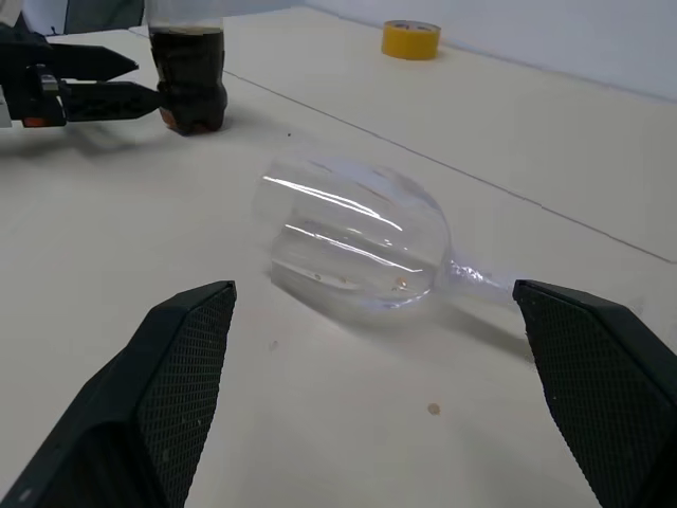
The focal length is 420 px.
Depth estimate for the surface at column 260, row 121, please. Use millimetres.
393 millimetres
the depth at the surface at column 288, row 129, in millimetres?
381 millimetres
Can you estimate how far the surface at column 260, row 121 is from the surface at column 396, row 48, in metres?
0.322 metres
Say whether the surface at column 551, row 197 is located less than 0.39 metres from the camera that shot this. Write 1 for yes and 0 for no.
1
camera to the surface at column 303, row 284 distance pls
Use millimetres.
223 millimetres
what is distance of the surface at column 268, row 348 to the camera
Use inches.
7.5 inches
